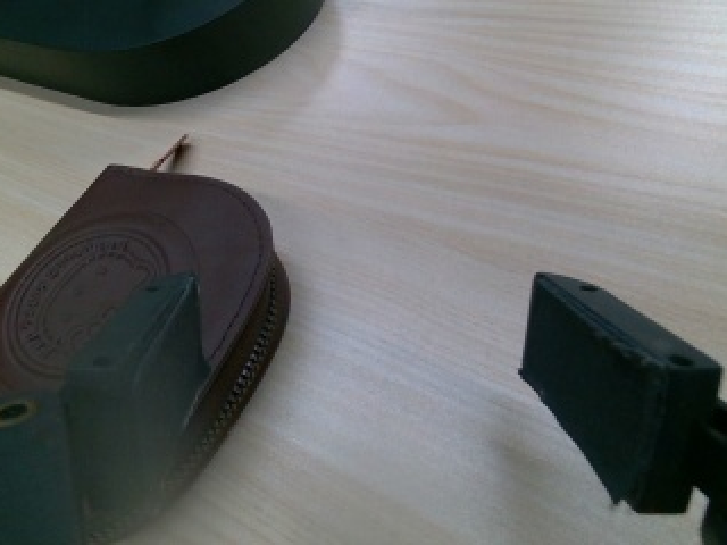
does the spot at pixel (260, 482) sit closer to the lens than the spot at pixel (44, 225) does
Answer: Yes
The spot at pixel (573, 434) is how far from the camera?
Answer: 8.9 centimeters
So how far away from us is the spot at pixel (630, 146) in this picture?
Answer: 17.3 centimeters
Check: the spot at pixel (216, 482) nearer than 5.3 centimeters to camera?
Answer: No
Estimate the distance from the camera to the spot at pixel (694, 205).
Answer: 15.8 centimeters
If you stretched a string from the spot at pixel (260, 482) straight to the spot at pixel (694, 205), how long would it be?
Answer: 15.1 centimeters
